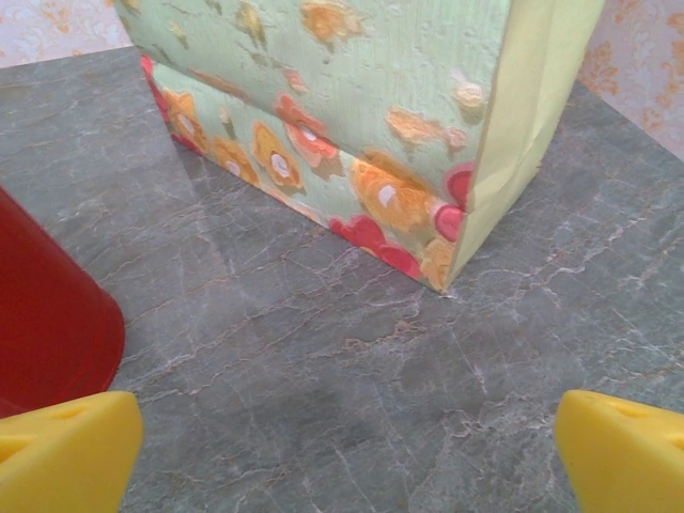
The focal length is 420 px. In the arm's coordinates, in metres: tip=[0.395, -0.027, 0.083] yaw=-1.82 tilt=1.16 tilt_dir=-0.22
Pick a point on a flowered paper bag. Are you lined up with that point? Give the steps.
Flowered paper bag: at (363, 118)
Spot straight below the gripper: (361, 480)
Offset right in the picture ≈ 0.007 m
Offset up in the picture ≈ 0.100 m
Picture right, in the arm's axes = (cos(yaw), sin(yaw)) = (cos(-1.82), sin(-1.82)) = (-0.247, -0.969)
Picture up, in the arm's axes = (-sin(yaw), cos(yaw)) = (0.969, -0.247)
Move = offset right * picture right + offset up * picture up = 0.007 * (-0.247, -0.969) + 0.100 * (0.969, -0.247) = (0.095, -0.031) m
New position = tip + move = (0.395, -0.027) + (0.095, -0.031) = (0.490, -0.058) m
Length of the move = sqrt(0.095^2 + (-0.031)^2) = 0.100 m
Lined up (within 0.02 m)? 0.100 >= 0.02, so no
